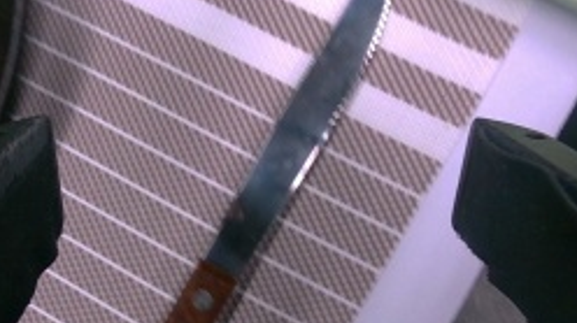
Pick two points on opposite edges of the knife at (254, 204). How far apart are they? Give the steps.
Real size ≈ 1.3 cm
Endpoints: (238, 195), (276, 217)
Apparent size = √((276 - 238)² + (217 - 195)²) = 44 px
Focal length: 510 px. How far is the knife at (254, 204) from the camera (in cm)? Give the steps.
Distance from the camera = focal length × real size / apparent size = 510 × 1.3 / 44 = 15.1 cm
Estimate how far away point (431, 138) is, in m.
0.150
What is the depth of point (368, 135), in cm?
15.2
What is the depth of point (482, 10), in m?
0.148
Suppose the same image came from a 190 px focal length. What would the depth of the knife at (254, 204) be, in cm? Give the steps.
Distance from the camera = focal length × real size / apparent size = 190 × 1.3 / 44 = 5.6 cm
